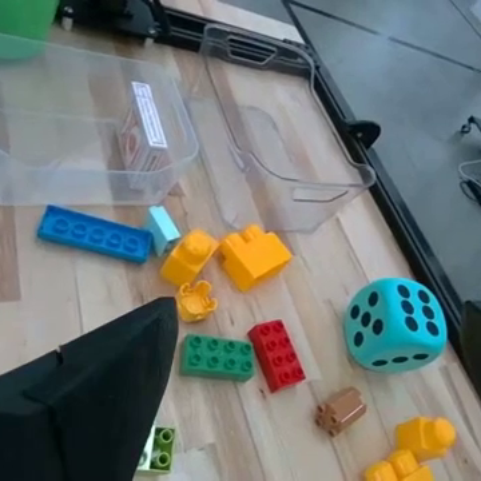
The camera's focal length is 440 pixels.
> To line the green brick seen at <217, 358> up horizontally with the long blue brick seen at <71, 227> in the image, which way should it slide, right or left? Return JSON.
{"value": "left"}
> If the cyan die seen at <394, 325> and the green brick seen at <217, 358> were both pushed rightward across the camera's view, which of the cyan die seen at <394, 325> or the green brick seen at <217, 358> would be in the lead? Return JSON.
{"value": "the cyan die"}
> Does the right half of the photo contain more or less of the long blue brick seen at <71, 227> than the left half? Return JSON.
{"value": "less"}
> If this photo were printed as a transparency, would the cyan die seen at <394, 325> appear on the right or left when viewed face-up? Return JSON.
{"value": "right"}
